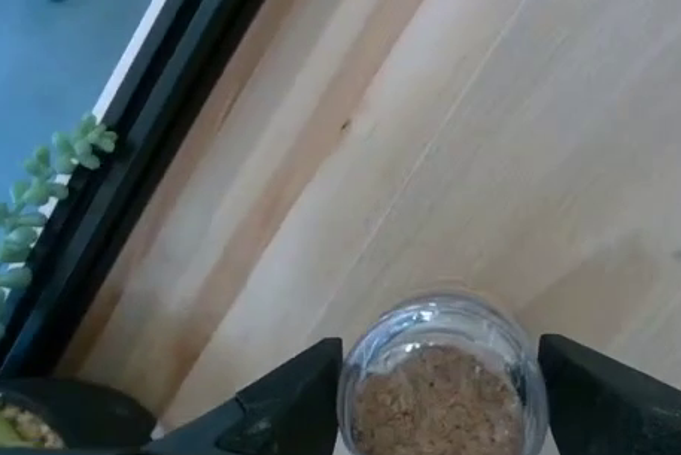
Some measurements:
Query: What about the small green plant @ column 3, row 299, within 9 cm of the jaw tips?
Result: no
